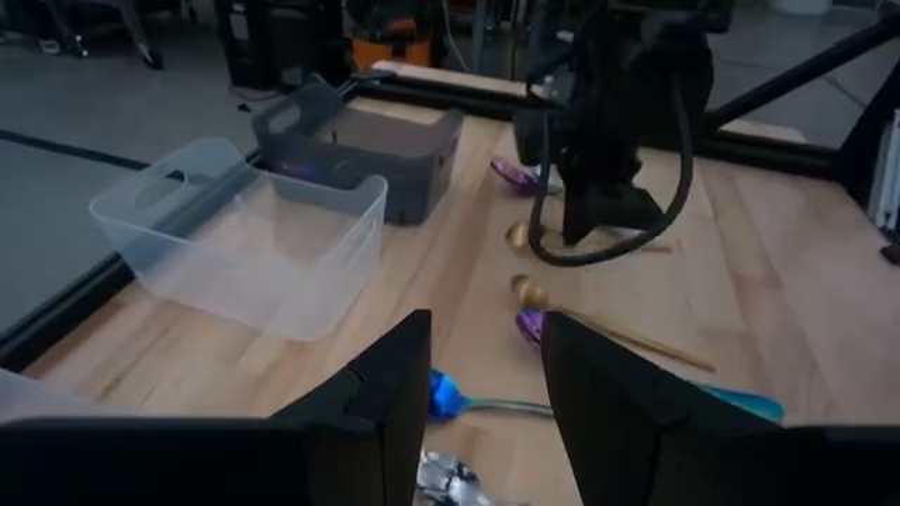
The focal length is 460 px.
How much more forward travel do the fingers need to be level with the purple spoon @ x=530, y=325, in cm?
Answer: 21.0 cm or so.
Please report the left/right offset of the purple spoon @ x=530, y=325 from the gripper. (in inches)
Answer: Something like 1.9 in to the right.
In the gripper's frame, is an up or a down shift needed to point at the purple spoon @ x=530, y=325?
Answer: You'd move down.
